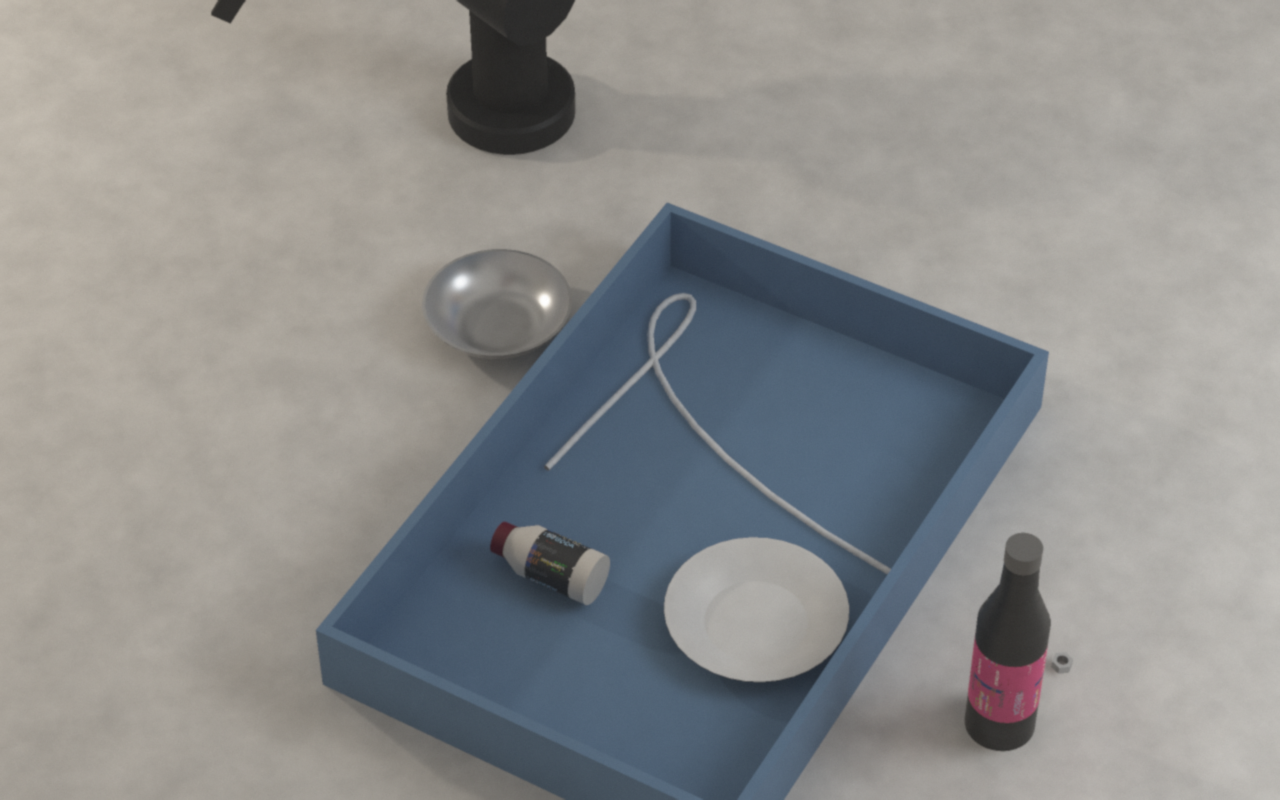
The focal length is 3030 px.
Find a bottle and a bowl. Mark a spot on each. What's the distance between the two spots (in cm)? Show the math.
Bottle: pixel (1009, 652), depth ≈ 245.2 cm
Bowl: pixel (497, 303), depth ≈ 290.6 cm
Difference in the image plane ≈ 52.7 cm
Depth difference = 290.6 - 245.2 = 45.4 cm
Total distance = √(difference in the image plane² + depth difference²) = √(52.7² + 45.4²) = 69.6 cm
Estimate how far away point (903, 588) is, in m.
2.610
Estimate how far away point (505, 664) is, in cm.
261.0
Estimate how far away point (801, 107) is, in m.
3.102
